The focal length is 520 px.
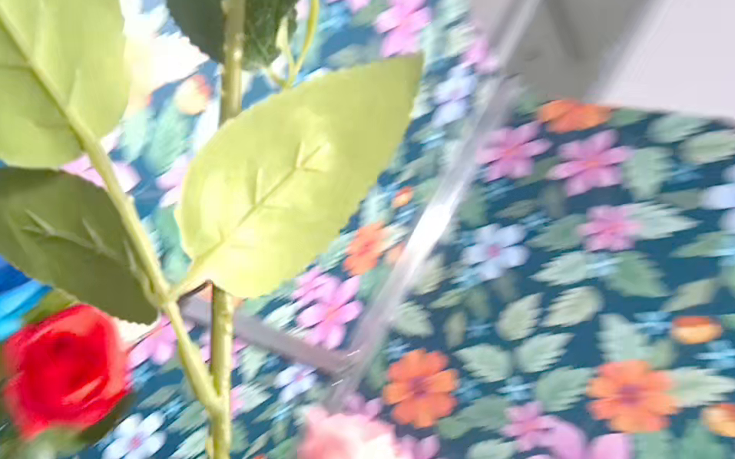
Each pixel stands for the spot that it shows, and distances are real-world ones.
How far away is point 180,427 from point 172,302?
71.9 centimetres

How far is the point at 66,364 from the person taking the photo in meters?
0.20

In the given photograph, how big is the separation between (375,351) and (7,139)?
35.71 inches

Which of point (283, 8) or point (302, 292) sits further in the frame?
point (302, 292)

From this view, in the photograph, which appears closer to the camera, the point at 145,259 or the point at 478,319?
the point at 145,259

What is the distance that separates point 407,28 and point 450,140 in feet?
0.77

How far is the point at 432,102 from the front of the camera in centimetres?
89.6

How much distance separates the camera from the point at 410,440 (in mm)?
870

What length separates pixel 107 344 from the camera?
0.22m

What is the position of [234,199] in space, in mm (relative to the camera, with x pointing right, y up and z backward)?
(-25, 5, -95)

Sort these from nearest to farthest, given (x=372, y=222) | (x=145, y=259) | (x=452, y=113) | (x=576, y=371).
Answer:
(x=145, y=259)
(x=576, y=371)
(x=372, y=222)
(x=452, y=113)

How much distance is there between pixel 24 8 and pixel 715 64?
40.86 inches

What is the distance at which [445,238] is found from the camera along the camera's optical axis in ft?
3.22

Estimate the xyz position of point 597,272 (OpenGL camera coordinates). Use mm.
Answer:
(307, -63, -842)

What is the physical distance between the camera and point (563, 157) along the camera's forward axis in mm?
933

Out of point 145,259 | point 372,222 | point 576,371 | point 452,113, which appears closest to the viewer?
point 145,259

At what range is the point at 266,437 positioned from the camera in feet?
2.84

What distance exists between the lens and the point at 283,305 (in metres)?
0.79

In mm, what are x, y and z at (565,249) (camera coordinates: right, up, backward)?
(277, -34, -873)

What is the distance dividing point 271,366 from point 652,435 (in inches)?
19.81

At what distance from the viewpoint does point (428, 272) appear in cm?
96.9

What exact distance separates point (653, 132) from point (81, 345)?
0.87 metres

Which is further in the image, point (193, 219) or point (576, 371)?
point (576, 371)
